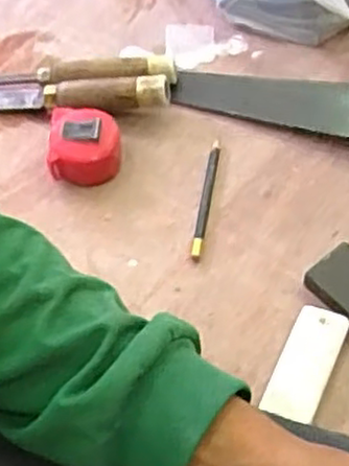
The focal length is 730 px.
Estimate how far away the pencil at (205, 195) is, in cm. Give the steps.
Opposite edges: (216, 142), (193, 262)
Real size across the view ≈ 10.9 cm
Size in the image = sqrt((216 - 193)^2 + (262 - 142)^2) = 122 px
Distance = focal length * real size / size in the image = 730 * 10.9 / 122 = 65.2 cm
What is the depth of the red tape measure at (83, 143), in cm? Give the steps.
Opposite edges: (85, 108), (85, 187)
Real size across the view ≈ 7.2 cm
Size in the image = 187 - 108 = 79 px
Distance = focal length * real size / size in the image = 730 * 7.2 / 79 = 66.5 cm
